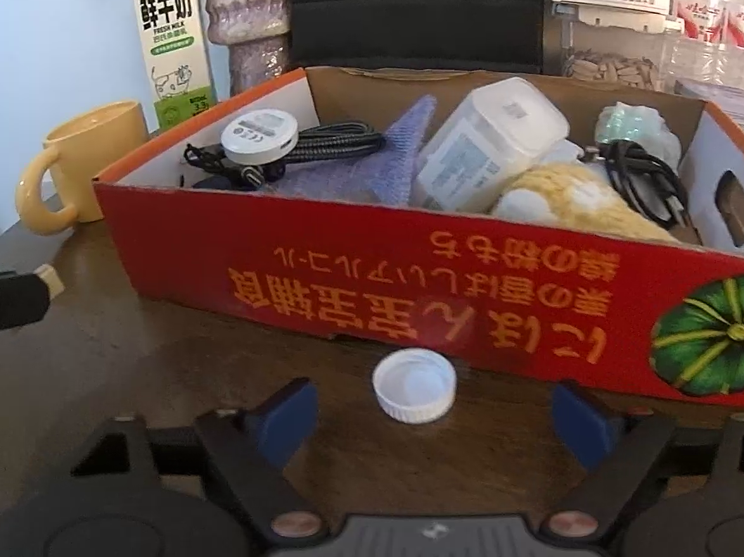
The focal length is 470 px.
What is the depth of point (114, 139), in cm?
29.0
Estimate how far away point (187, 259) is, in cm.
19.3
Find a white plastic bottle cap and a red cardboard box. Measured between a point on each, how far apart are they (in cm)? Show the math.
White plastic bottle cap: at (414, 385), depth ≈ 16.8 cm
Red cardboard box: at (499, 306), depth ≈ 15.9 cm
Offset across the image ≈ 4.1 cm
Depth offset = 16.8 - 15.9 = 0.9 cm
Total distance = √(offset across the image² + depth offset²) = √(4.1² + 0.9²) = 4.2 cm
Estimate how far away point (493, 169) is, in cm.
19.5
